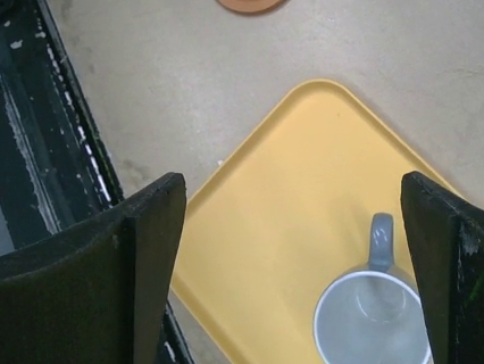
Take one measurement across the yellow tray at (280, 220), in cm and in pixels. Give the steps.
Physical size ≈ 22.3 cm
Edge pixels: (226, 355), (414, 151)
Size in pixels = sqrt((414 - 226)^2 + (355 - 151)^2) = 277 px
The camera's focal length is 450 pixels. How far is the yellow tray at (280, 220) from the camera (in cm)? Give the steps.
Distance = focal length * physical size / size in pixels = 450 * 22.3 / 277 = 36.2 cm
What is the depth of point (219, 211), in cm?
38.0
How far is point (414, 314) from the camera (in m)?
0.30
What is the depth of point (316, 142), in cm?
36.4
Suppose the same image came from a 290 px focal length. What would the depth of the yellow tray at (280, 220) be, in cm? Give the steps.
Distance = focal length * physical size / size in pixels = 290 * 22.3 / 277 = 23.3 cm
